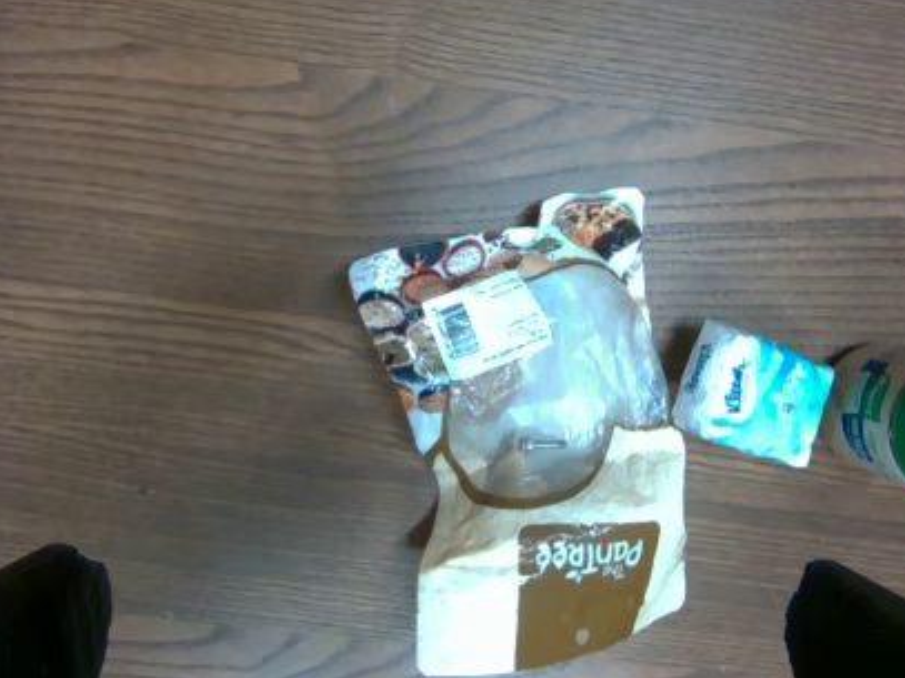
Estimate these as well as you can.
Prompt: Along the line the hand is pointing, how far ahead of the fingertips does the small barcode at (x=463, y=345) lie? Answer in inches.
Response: Approx. 8.3 in.

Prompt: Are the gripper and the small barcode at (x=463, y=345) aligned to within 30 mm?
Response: No.

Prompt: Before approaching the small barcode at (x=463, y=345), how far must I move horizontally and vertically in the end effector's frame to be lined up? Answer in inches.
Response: Right 0.4 in, then down 2.8 in.

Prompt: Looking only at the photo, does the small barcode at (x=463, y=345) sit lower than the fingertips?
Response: No.

